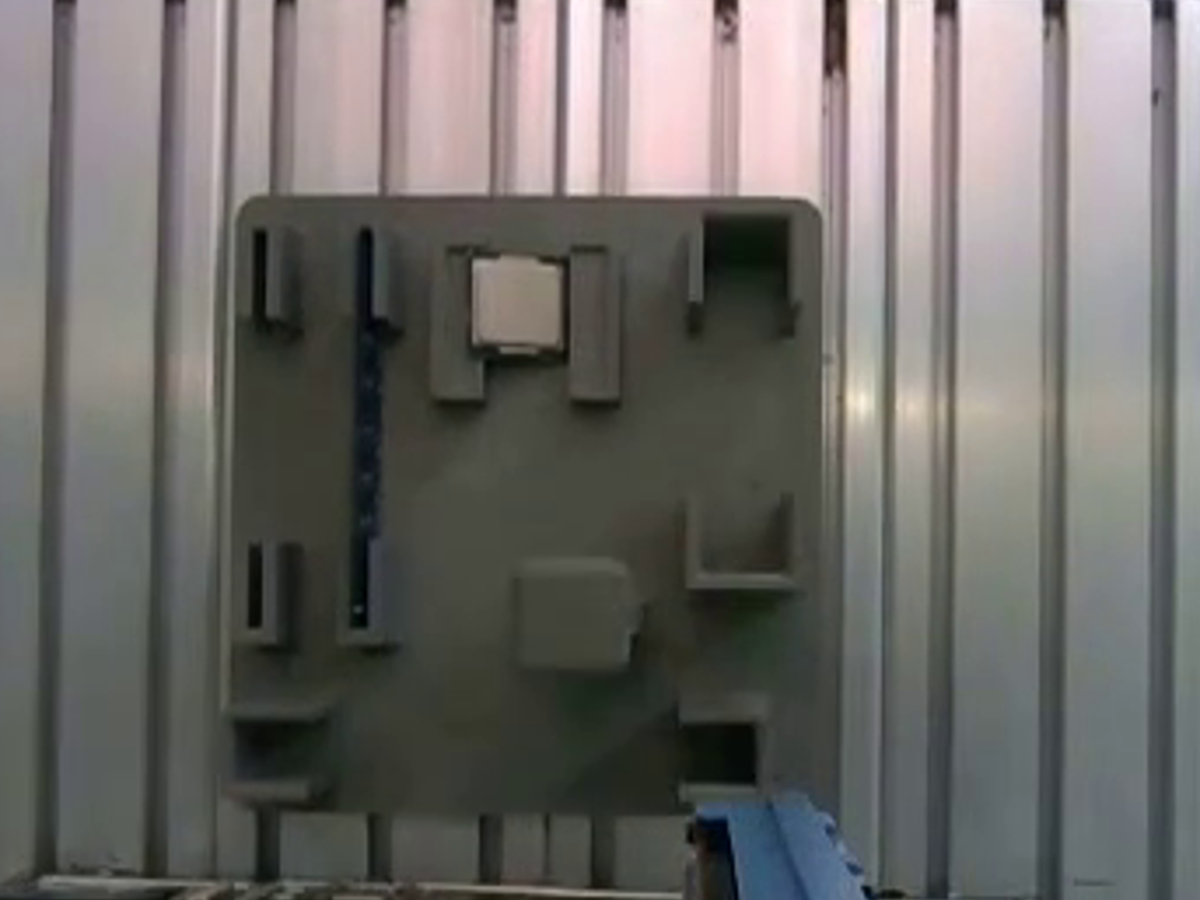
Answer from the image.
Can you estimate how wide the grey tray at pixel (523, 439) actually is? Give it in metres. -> approx. 0.212 m
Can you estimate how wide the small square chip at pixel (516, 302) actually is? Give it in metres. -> approx. 0.031 m
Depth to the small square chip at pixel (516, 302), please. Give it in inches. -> approx. 18.9 in
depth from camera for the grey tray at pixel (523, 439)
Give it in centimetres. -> approx. 48.8 cm
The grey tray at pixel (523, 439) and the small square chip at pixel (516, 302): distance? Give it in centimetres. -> approx. 4.7 cm
